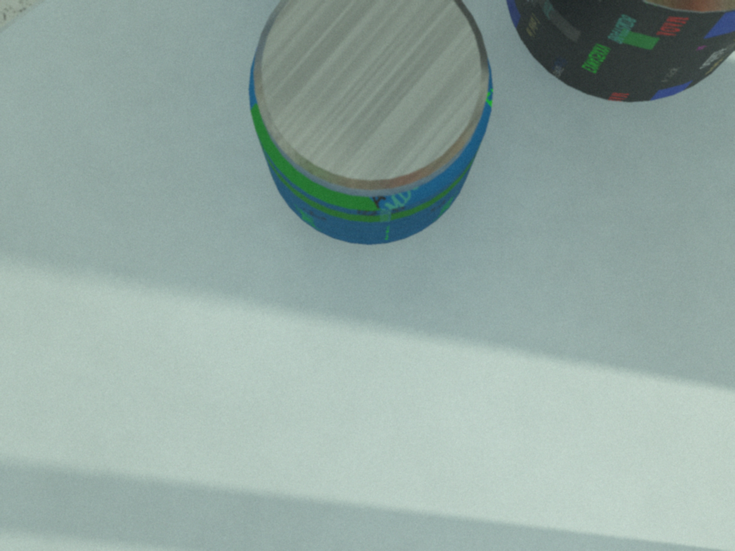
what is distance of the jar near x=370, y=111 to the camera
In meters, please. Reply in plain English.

In this image, the depth of the jar near x=370, y=111 is roughly 0.377 m.

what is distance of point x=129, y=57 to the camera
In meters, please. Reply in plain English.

In this image, the depth of point x=129, y=57 is roughly 0.477 m.

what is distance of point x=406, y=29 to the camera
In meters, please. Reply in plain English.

In this image, the depth of point x=406, y=29 is roughly 0.379 m.

